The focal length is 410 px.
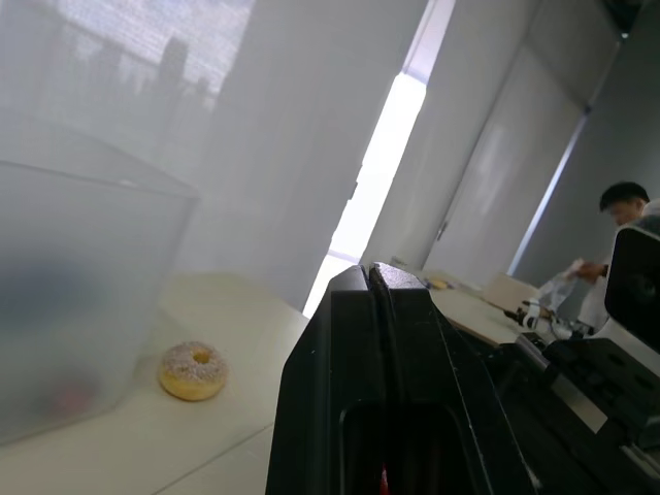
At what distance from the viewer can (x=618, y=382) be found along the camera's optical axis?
4.91 inches

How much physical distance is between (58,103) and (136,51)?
16.0 cm

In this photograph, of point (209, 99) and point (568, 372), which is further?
point (209, 99)

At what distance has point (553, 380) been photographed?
134 mm

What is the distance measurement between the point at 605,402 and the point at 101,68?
31.17 inches

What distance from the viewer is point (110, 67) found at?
67.4 centimetres

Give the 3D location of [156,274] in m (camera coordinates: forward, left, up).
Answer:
(0.371, 0.161, -0.026)

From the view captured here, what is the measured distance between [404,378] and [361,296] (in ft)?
0.06

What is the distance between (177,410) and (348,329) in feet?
1.36

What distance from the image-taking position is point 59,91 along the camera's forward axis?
2.060 ft

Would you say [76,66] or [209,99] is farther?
[209,99]

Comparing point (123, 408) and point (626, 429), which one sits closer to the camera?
point (626, 429)

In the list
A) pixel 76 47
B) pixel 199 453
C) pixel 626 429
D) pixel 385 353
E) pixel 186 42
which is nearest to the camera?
pixel 385 353

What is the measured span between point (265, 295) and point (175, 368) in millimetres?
407

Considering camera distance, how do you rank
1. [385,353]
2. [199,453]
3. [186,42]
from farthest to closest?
[186,42] → [199,453] → [385,353]

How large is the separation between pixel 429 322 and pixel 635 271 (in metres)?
0.10

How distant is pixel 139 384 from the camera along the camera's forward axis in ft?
1.43

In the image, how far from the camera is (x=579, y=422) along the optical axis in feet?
0.41

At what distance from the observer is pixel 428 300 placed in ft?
0.25

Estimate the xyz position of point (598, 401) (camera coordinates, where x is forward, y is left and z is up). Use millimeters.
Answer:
(122, -81, -47)

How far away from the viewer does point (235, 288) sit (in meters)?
0.82

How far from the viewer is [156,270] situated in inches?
14.54

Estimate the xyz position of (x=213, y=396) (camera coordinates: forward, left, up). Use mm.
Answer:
(462, 135, -172)
